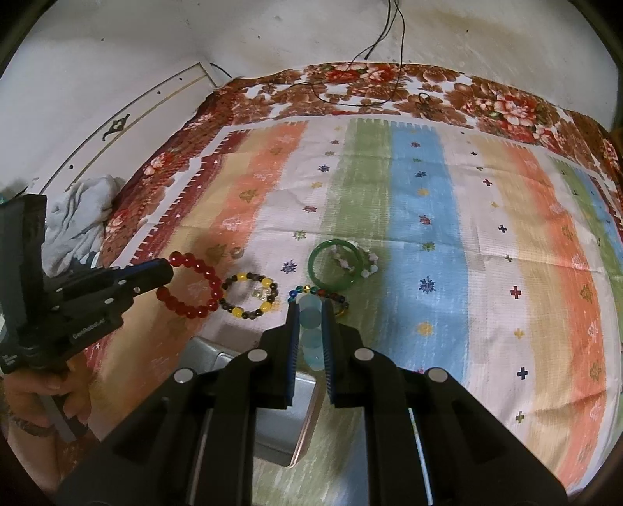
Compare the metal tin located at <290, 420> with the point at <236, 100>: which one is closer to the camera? The metal tin located at <290, 420>
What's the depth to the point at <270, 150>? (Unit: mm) 542 millimeters
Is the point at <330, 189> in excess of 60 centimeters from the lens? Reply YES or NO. NO
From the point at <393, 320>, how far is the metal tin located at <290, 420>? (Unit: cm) 16.8 centimeters
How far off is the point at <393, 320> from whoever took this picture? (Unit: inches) 10.5 inches
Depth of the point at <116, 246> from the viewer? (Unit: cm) 43.4 centimeters
